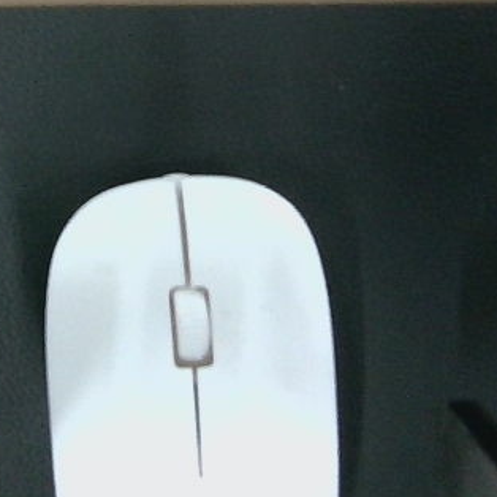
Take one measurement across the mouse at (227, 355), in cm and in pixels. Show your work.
Physical size ~ 6.0 cm
Edge pixels: (46, 355), (333, 355)
Size in pixels = 333 - 46 = 287 px
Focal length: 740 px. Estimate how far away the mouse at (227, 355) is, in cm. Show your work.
Depth = focal length * physical size / size in pixels = 740 * 6.0 / 287 = 15.5 cm
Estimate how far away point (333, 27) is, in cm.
15.8
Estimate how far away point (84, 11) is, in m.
0.153
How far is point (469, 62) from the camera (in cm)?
16.2
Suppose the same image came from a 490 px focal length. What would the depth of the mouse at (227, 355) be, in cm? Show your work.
Depth = focal length * physical size / size in pixels = 490 * 6.0 / 287 = 10.2 cm
